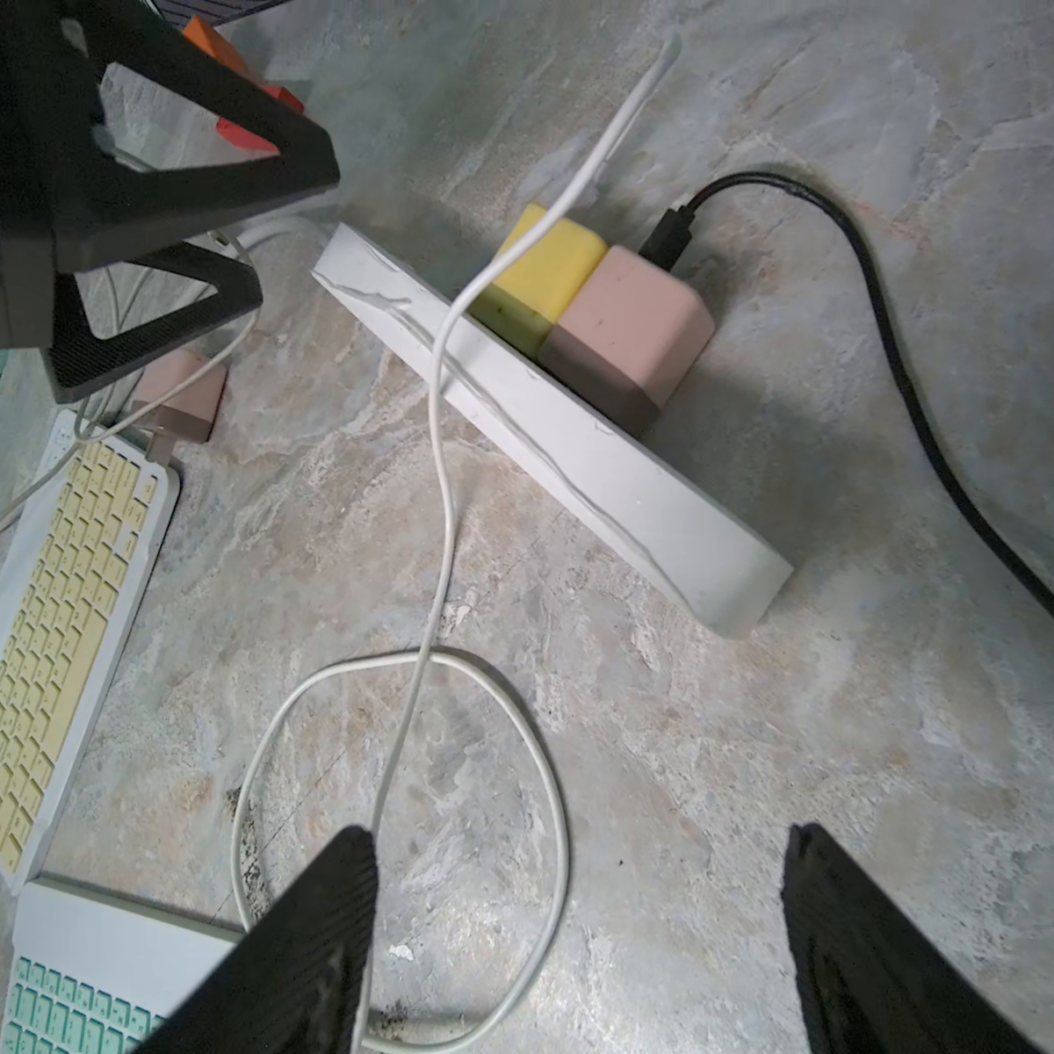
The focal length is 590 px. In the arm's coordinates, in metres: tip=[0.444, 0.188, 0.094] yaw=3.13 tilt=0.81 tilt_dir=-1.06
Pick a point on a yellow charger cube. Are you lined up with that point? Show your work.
Yellow charger cube: at (525, 301)
Going straight down, the gripper lands at: (716, 770)
Offset right in the picture ≈ -0.055 m
Offset up in the picture ≈ 0.145 m
Picture right, in the arm's axes = (cos(yaw), sin(yaw)) = (cos(3.13), sin(3.13)) = (-1.000, 0.012)
Picture up, in the arm's axes = (-sin(yaw), cos(yaw)) = (-0.012, -1.000)
Move = offset right × picture right + offset up × picture up = -0.055 × (-1.000, 0.012) + 0.145 × (-0.012, -1.000) = (0.053, -0.146) m
Target = tip + move = (0.444, 0.188) + (0.053, -0.146) = (0.497, 0.042) m
Length of the move = √(0.053² + (-0.146)²) = 0.155 m
Lined up (within 0.02 m)? 0.155 ≥ 0.02, so no
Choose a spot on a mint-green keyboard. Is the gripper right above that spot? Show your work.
Mint-green keyboard: at (62, 1015)
Going straight down, the gripper lands at: (716, 770)
Offset right in the picture ≈ -0.341 m
Offset up in the picture ≈ -0.139 m
Picture right, in the arm's axes = (cos(yaw), sin(yaw)) = (cos(3.13), sin(3.13)) = (-1.000, 0.012)
Picture up, in the arm's axes = (-sin(yaw), cos(yaw)) = (-0.012, -1.000)
Move = offset right × picture right + offset up × picture up = -0.341 × (-1.000, 0.012) + (-0.139) × (-0.012, -1.000) = (0.343, 0.135) m
Target = tip + move = (0.444, 0.188) + (0.343, 0.135) = (0.787, 0.323) m
Length of the move = √(0.343² + 0.135²) = 0.369 m
Lined up (within 0.02 m)? 0.369 ≥ 0.02, so no
